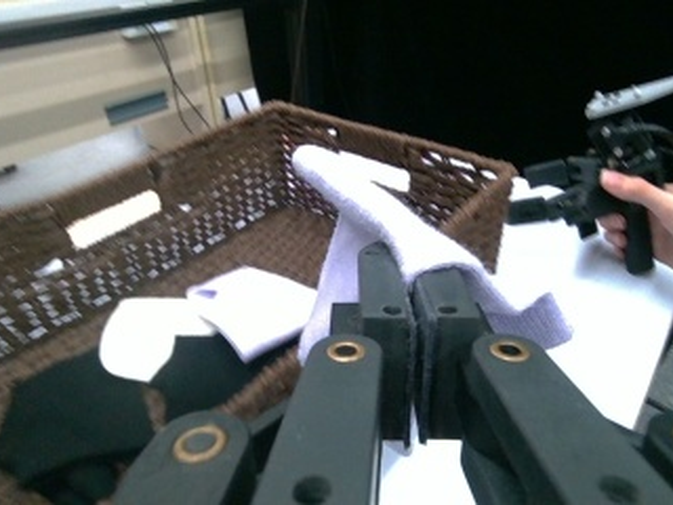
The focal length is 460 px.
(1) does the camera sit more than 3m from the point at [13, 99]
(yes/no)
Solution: no
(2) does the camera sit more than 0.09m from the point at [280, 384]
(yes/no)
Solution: yes
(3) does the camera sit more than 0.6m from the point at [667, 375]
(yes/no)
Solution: yes
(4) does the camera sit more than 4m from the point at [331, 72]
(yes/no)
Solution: no
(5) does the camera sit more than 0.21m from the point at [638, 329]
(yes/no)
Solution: yes
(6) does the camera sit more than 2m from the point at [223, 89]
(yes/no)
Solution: no
